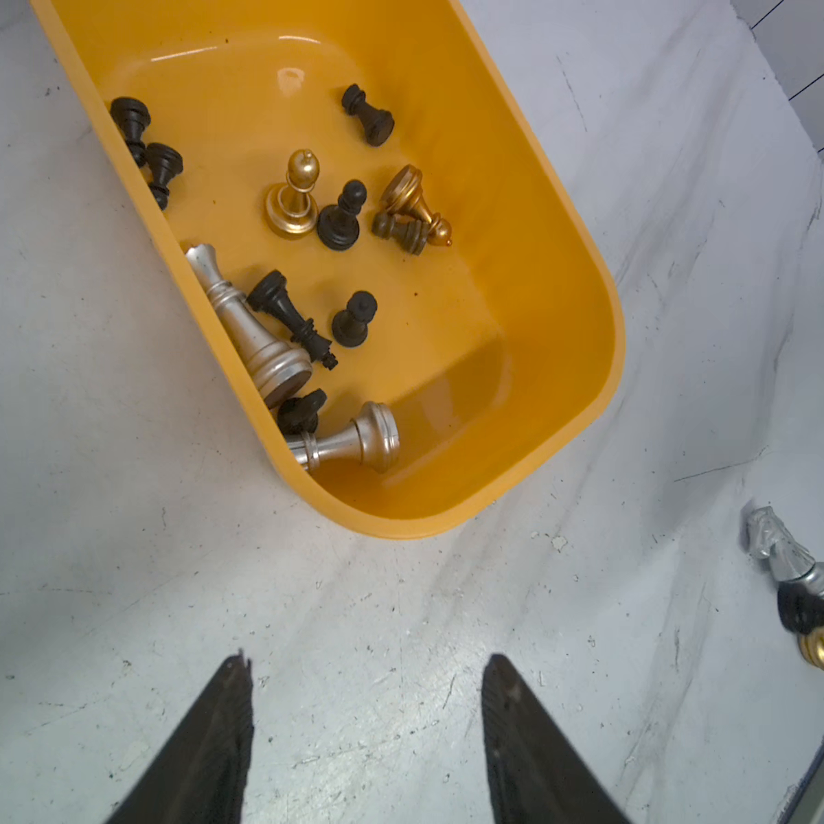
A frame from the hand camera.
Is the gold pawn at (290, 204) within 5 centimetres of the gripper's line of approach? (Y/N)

N

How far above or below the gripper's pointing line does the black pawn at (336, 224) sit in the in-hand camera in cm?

up 6.4 centimetres

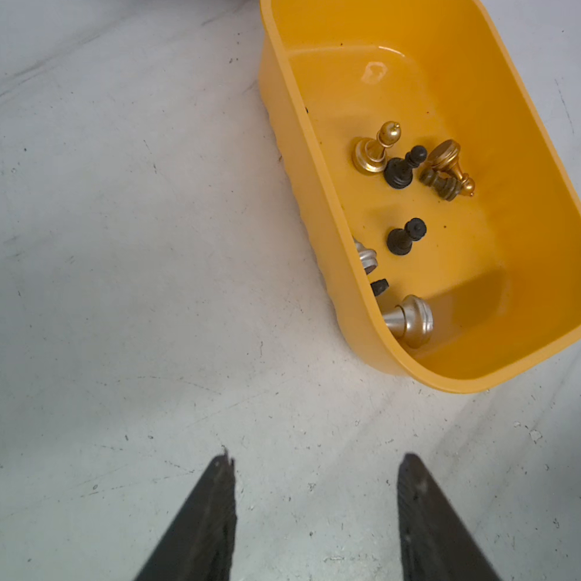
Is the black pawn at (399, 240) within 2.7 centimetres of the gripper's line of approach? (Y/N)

N

